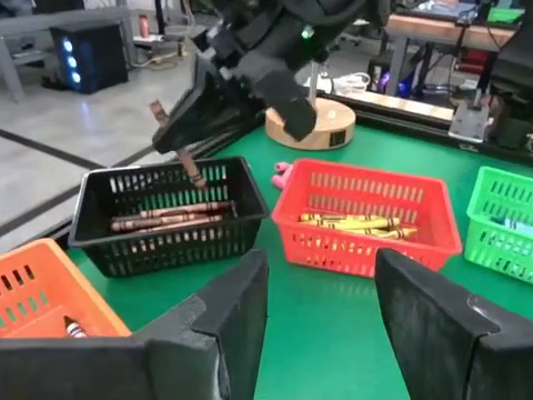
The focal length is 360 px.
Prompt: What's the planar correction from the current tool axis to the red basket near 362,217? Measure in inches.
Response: Right by 2.6 inches and down by 3.4 inches

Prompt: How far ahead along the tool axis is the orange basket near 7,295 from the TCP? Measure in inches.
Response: 4.4 inches

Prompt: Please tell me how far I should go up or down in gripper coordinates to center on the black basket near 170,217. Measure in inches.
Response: Down by 3.1 inches

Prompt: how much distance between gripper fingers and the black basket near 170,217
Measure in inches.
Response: 10.8 inches

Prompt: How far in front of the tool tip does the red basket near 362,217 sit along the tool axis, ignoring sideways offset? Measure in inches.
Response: 10.0 inches

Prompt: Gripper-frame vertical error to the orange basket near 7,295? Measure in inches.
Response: Down by 3.4 inches

